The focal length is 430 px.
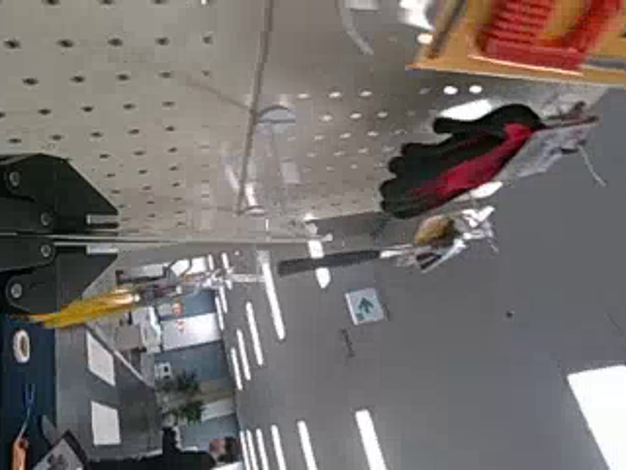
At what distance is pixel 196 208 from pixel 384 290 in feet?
7.781

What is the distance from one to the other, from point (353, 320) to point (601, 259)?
1.852 meters

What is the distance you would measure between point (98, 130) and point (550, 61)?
0.313m

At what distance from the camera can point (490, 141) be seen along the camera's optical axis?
388 mm

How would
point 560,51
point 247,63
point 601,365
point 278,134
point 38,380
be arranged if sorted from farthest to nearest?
point 38,380, point 601,365, point 278,134, point 247,63, point 560,51

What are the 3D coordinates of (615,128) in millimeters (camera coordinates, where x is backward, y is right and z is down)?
(-1457, 999, -354)

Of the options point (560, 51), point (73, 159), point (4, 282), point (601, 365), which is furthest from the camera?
point (601, 365)

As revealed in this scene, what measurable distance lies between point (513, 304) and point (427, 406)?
822mm

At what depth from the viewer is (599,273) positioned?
58.45 inches

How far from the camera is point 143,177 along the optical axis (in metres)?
0.396

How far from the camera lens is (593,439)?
4.845 ft

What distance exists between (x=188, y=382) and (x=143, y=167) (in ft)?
24.596

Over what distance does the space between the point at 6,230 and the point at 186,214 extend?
0.392m

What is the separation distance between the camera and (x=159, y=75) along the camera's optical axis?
0.296 meters

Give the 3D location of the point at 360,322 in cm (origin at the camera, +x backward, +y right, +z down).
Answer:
(-299.0, 33.0, 61.2)

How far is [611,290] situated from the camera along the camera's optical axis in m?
1.447

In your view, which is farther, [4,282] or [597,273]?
[597,273]

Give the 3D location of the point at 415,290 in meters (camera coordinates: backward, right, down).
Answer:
(-2.438, 0.577, 0.317)

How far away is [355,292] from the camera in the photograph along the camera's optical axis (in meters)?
3.085

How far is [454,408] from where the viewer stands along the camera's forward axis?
82.47 inches

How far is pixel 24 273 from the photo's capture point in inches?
4.27

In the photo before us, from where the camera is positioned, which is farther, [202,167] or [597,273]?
[597,273]
